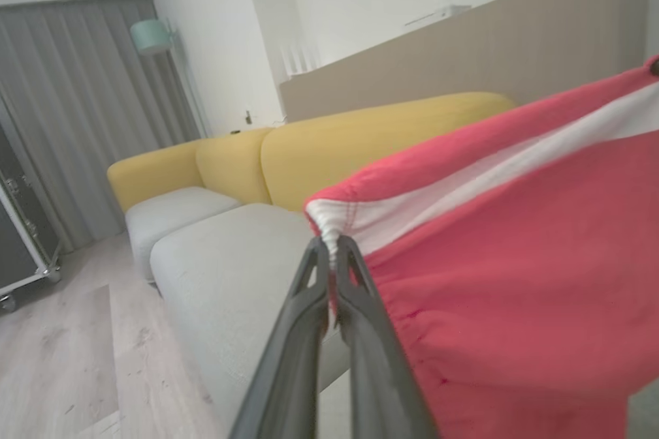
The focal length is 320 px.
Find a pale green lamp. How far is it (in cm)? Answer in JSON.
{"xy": [150, 36], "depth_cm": 250.4}
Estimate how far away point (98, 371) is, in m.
1.158
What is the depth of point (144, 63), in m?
2.967
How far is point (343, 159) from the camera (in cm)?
104.2
